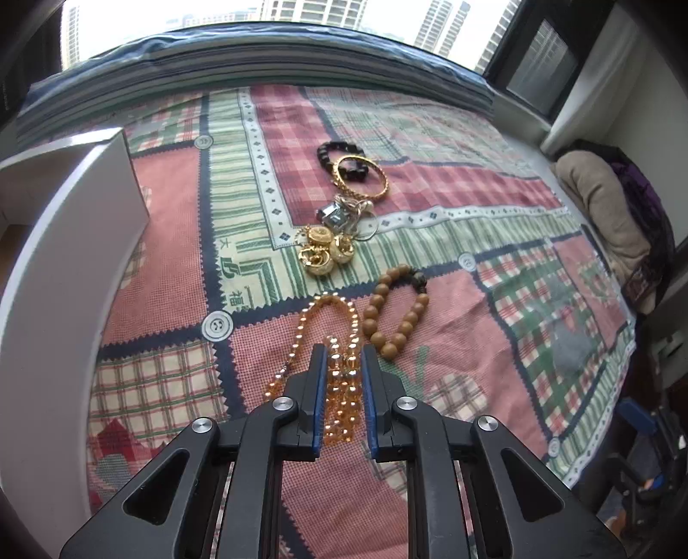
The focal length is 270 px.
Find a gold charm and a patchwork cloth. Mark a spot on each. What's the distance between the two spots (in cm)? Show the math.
Gold charm: at (342, 251), depth ≈ 22.4 cm
Patchwork cloth: at (524, 334), depth ≈ 23.3 cm
Difference in the image plane ≈ 21.2 cm
Depth difference = 23.3 - 22.4 = 0.9 cm
Distance = sqrt(difference in the image plane^2 + depth difference^2) = sqrt(21.2^2 + 0.9^2) = 21.2 cm
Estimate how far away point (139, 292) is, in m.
0.164
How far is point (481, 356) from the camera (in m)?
0.210
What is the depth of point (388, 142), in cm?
34.7
